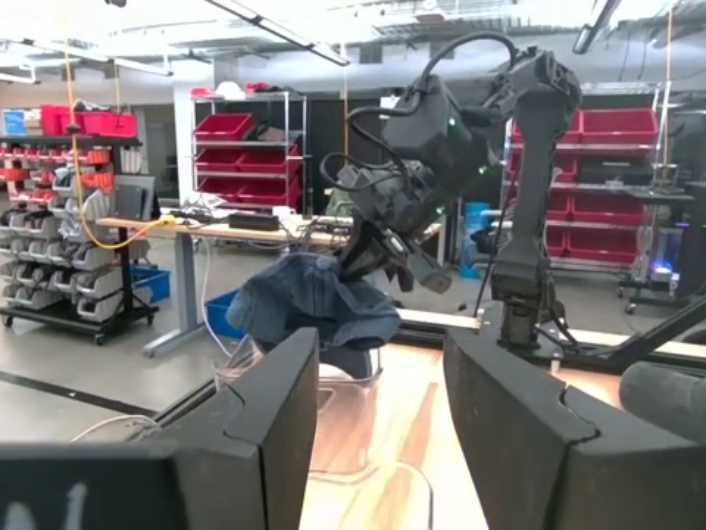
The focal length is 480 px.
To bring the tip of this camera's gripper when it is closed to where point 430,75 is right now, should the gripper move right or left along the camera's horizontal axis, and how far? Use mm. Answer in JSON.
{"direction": "right", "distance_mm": 66}

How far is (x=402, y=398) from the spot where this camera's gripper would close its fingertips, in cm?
54.9

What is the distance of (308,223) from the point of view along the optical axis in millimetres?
2568

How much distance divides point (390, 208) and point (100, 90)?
20.076ft

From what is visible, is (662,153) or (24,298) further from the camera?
(662,153)

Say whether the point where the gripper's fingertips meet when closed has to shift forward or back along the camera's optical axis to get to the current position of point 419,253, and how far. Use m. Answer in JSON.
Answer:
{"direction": "forward", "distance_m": 0.389}

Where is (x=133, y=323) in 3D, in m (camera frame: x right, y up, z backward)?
(-1.564, -0.413, -3.325)

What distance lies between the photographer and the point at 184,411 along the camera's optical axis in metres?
0.561

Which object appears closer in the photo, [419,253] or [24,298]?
[419,253]

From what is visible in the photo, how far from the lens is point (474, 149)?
0.490 metres

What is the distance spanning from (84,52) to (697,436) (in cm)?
629.8

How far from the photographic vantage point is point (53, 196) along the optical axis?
2941mm

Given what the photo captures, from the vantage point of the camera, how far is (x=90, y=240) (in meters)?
2.829

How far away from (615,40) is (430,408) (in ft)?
16.786

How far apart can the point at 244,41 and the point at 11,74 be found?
2730mm

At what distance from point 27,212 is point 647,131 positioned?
468.5 cm

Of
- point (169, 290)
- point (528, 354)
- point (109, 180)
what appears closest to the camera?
point (528, 354)

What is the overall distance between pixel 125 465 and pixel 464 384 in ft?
0.227

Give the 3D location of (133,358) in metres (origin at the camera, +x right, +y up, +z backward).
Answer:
(-1.311, -0.556, -2.783)

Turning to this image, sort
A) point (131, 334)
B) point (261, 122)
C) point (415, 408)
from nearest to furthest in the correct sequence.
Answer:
point (415, 408)
point (131, 334)
point (261, 122)

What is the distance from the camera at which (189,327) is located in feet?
10.233

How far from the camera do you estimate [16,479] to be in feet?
0.115

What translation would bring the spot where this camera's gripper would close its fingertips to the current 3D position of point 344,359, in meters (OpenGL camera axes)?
(-0.016, -0.074, -0.364)

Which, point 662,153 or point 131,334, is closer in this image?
point 131,334

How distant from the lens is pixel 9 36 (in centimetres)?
475.1

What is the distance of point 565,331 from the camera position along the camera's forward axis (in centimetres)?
77.6

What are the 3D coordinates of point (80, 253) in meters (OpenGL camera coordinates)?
(-1.696, 0.068, -2.896)
